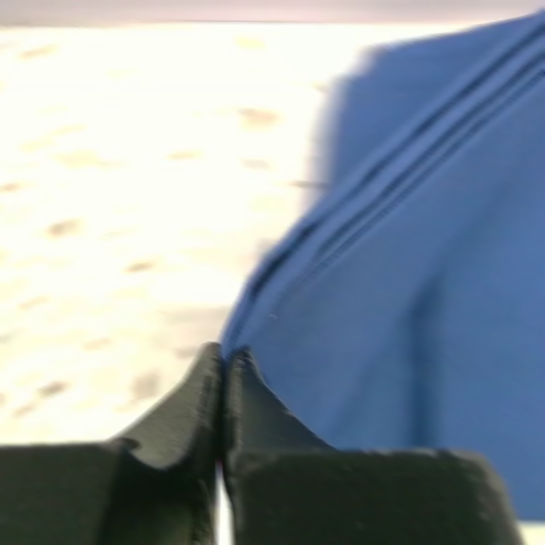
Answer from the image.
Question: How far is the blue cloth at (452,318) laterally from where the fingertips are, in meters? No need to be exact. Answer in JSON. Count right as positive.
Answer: {"right_m": 0.15}

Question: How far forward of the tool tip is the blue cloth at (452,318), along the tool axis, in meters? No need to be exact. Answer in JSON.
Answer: {"answer_m": 0.11}

